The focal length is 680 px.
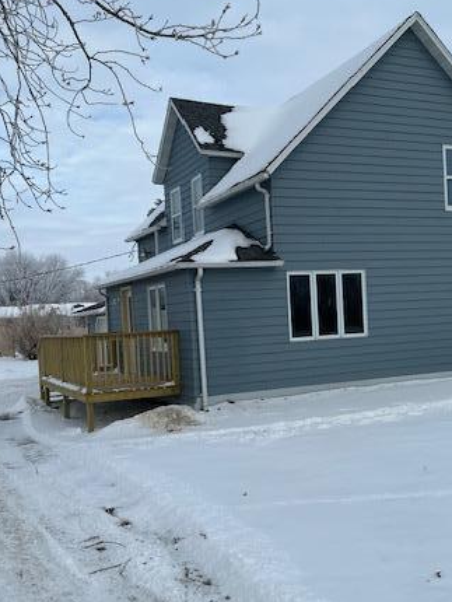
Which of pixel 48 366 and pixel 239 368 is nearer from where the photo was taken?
pixel 239 368

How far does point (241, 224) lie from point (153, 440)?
20.3 feet

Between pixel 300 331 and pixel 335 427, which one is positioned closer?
pixel 335 427

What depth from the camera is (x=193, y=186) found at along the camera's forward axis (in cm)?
1713

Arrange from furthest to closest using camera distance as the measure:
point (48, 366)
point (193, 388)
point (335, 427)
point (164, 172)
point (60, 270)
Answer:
point (60, 270) → point (164, 172) → point (48, 366) → point (193, 388) → point (335, 427)

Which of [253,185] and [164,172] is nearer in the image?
[253,185]

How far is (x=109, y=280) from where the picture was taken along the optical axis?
1762 cm

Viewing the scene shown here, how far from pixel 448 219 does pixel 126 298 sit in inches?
325

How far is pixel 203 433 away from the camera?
1034 cm

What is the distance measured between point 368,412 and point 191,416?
2989 millimetres

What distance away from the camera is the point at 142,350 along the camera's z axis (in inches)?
520

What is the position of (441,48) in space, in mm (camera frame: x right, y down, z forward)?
(4657, -5446, 14912)

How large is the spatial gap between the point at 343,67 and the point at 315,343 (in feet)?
21.3

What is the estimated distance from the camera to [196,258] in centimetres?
1264

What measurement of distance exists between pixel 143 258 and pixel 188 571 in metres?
17.8

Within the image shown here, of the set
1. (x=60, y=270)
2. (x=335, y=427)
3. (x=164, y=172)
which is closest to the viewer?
(x=335, y=427)

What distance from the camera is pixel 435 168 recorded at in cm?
1531

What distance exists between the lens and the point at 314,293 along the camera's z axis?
13902 millimetres

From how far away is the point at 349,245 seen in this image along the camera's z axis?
14237 mm

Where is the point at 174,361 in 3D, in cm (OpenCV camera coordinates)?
(-99, 117, 1301)

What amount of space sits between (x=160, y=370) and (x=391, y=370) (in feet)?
16.7

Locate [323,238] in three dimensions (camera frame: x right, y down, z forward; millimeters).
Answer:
(2008, -1272, 13981)

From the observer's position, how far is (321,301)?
1399 centimetres
